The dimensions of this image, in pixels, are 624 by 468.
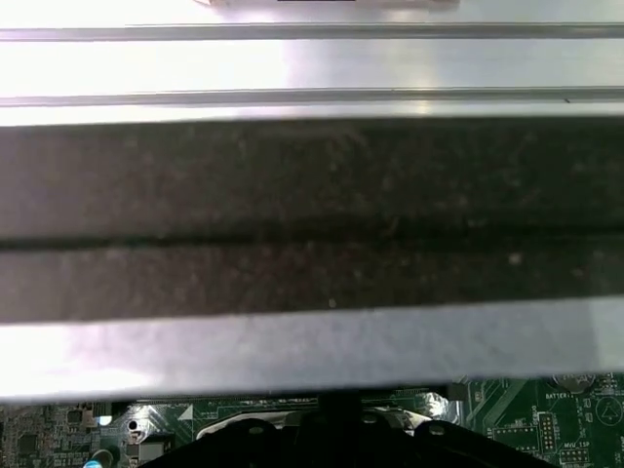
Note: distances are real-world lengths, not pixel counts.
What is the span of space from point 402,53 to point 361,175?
0.722 feet

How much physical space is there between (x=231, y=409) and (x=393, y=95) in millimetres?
180

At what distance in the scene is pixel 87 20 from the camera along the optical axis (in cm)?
21.2

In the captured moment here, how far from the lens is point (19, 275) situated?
0.086 feet

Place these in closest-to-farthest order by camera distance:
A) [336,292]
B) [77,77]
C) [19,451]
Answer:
[336,292]
[19,451]
[77,77]

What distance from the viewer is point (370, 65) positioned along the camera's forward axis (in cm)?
21.5

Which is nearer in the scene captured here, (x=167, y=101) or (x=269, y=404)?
(x=269, y=404)

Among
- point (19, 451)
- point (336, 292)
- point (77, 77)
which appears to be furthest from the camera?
point (77, 77)

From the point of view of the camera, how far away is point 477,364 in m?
0.026

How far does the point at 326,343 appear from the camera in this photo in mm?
26

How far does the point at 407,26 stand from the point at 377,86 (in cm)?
4.0

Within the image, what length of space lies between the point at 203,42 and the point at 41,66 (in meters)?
0.089

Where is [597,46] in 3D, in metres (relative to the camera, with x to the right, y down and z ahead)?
(0.165, -0.111, 0.220)

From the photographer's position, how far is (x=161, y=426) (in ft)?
0.537

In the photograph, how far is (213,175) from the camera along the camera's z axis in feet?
0.087

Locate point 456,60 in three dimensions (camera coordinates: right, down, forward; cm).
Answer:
(8.3, -10.1, 21.7)

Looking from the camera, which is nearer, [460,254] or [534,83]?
[460,254]

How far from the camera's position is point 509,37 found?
219mm

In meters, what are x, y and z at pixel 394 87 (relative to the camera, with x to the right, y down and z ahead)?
(0.046, -0.085, 0.214)

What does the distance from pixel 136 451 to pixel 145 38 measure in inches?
8.20

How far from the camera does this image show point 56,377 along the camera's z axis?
0.081 ft

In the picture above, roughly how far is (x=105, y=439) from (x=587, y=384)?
21.0 cm

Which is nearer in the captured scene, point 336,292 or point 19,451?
point 336,292
